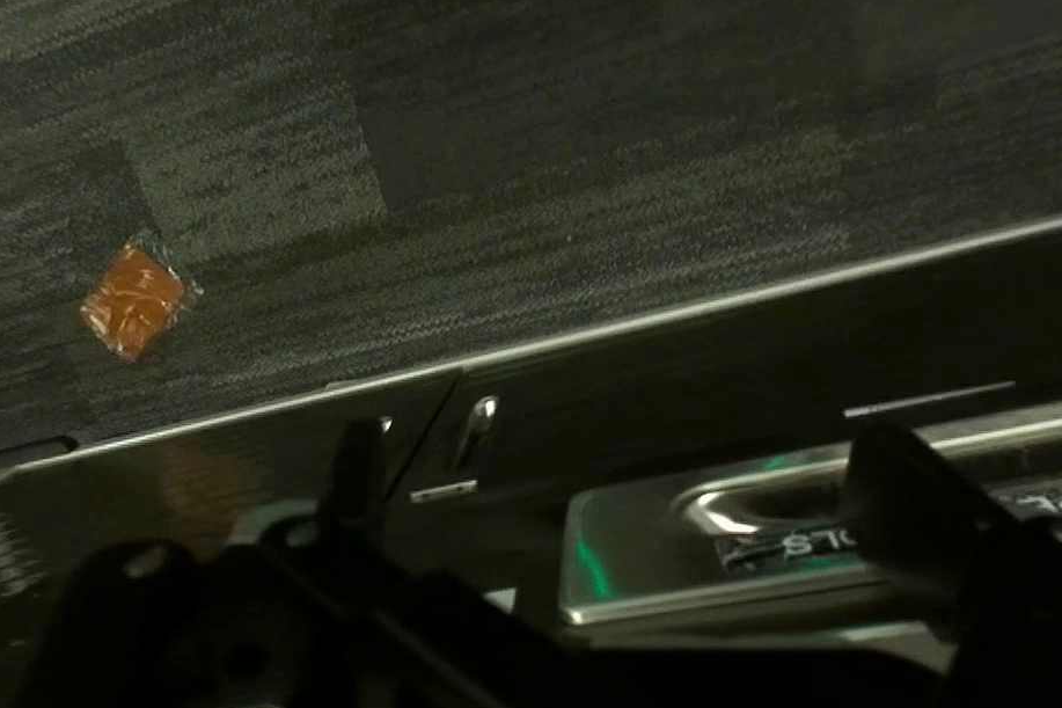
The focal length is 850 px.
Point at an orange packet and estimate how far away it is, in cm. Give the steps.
Pixel: (134, 303)
Opposite edges: (101, 280), (167, 329)
Size in pixels = sqrt((167 - 101)^2 + (329 - 280)^2) = 82 px
Real size ≈ 10.4 cm
Depth = focal length * real size / size in pixels = 850 * 10.4 / 82 = 107.8 cm
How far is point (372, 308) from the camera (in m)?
1.080
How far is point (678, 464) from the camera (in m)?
0.527
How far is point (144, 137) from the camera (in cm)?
104.6
